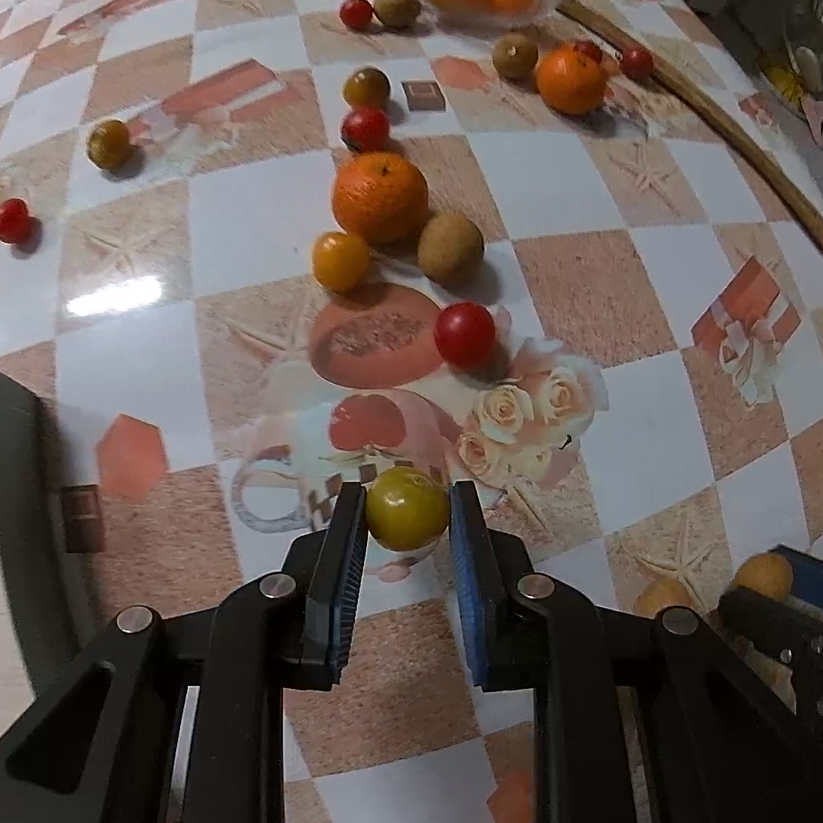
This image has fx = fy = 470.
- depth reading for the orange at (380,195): 16.1 cm
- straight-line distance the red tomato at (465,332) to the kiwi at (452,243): 3.4 cm
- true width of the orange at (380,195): 3.5 cm
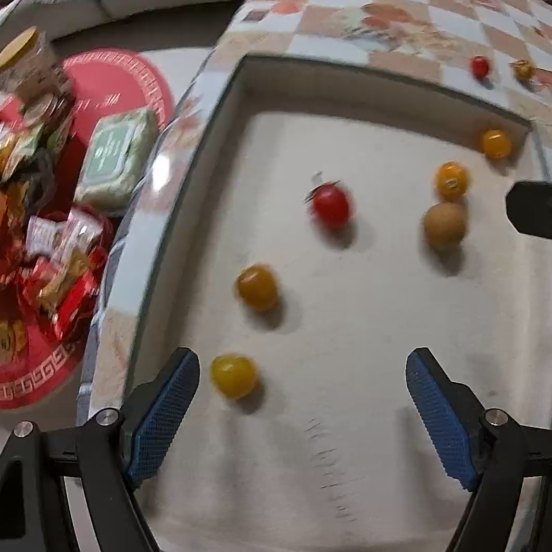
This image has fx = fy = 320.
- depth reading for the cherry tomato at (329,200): 15.7 cm
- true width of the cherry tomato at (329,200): 1.9 cm
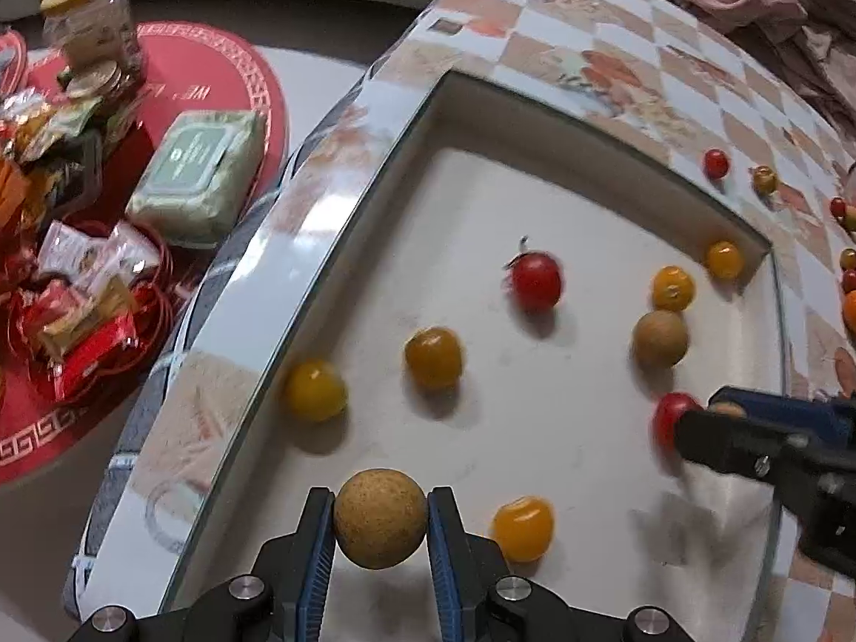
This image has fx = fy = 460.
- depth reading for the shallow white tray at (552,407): 17.2 cm
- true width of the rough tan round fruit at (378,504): 2.3 cm
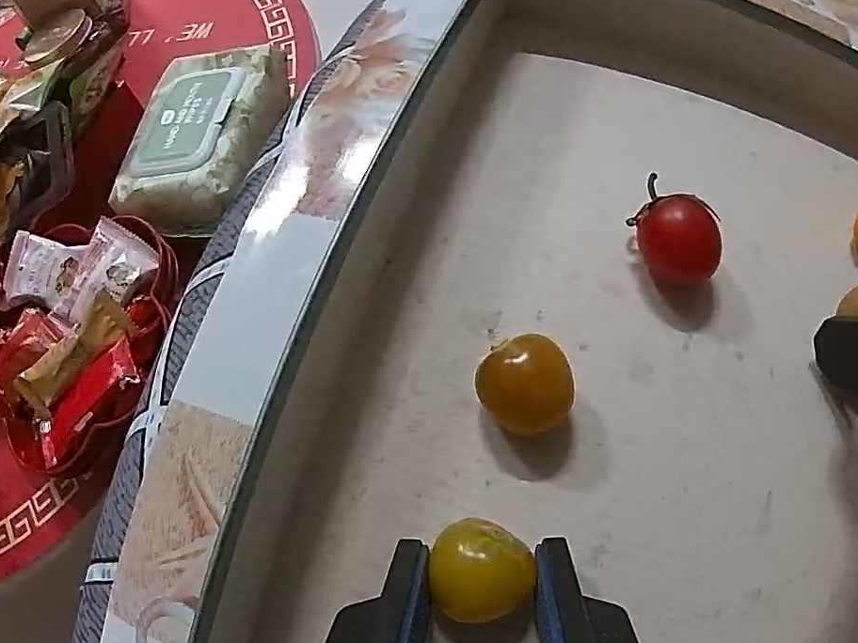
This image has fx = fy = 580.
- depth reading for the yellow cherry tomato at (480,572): 11.0 cm
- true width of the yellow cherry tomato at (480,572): 2.2 cm
